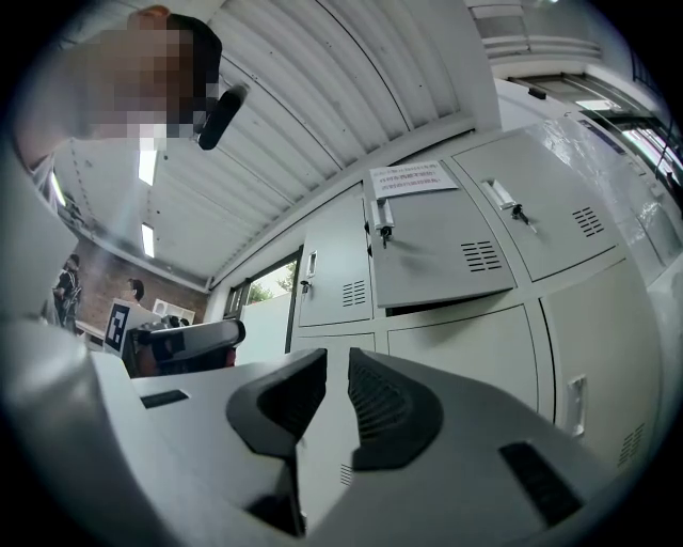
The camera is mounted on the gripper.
Operator: Tell me how far into the scene point <409, 268> sits, measured from the camera. Use a full sentence.
Robot: Relative to the camera, point <409, 268> sits at a depth of 0.27 m.
Operator: How far is point <393, 375> from me, looking through this camera? Use a full sentence.
Robot: Point <393, 375> is at a depth of 0.07 m.
Operator: Can you tell if point <222, 235> is more than 1.2 m away from the camera?
Robot: Yes
Operator: Identify the one closer to the camera: point <265, 255> or point <240, 197>. Use a full sentence.
Robot: Between point <265, 255> and point <240, 197>, the one more in the foreground is point <240, 197>.
Operator: Measure the straight-line distance from point <393, 375> to point <222, 235>. Use a full sentence.
Robot: The segment joining point <393, 375> and point <222, 235> has a length of 3.01 m.
Operator: Depth of point <321, 331> from the viewer? Use a full sentence.
Robot: In camera coordinates, point <321, 331> has a depth of 0.42 m.
Operator: How far is point <260, 345> from where the picture was taken? Use a full sentence.
Robot: Measured from the camera, point <260, 345> is 1.92 m away.
Operator: If I drew a straight line from point <265, 255> to point <240, 197>, how long would it be? Use a full sentence.
Robot: Taking depth into account, point <265, 255> and point <240, 197> are 0.91 m apart.
